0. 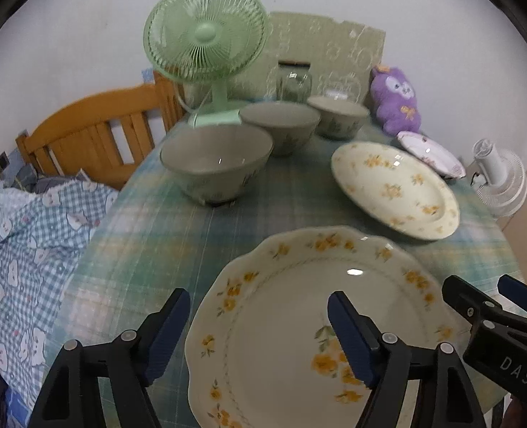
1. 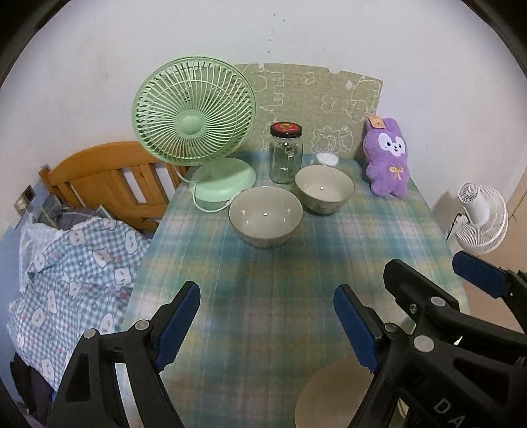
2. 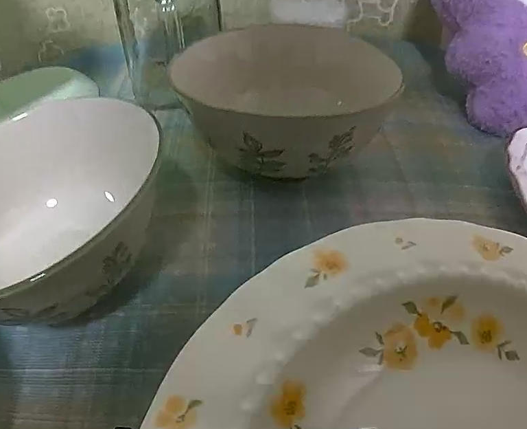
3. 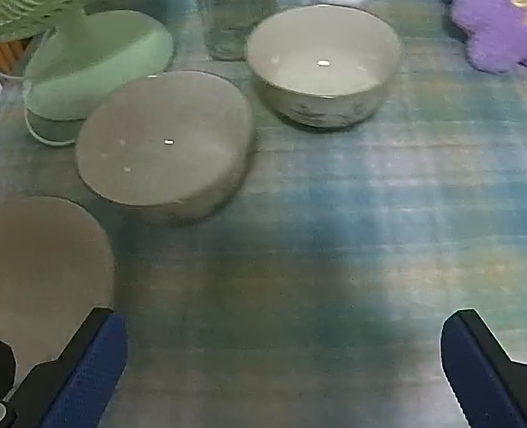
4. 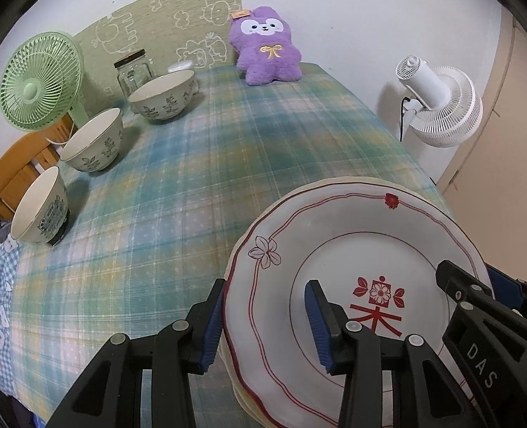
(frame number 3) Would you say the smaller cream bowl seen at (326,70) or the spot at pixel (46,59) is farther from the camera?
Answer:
That's the spot at pixel (46,59).
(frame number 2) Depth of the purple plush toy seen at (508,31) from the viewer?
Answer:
I'd say 0.272 m.
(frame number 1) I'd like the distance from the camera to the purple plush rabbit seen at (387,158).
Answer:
0.420 m, roughly.
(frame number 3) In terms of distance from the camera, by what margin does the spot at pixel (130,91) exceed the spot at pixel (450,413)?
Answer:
Approximately 0.087 m.
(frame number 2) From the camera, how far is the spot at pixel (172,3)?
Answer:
Approximately 0.251 m.
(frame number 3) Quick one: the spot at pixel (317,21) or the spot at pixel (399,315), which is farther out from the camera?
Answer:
The more distant is the spot at pixel (317,21).
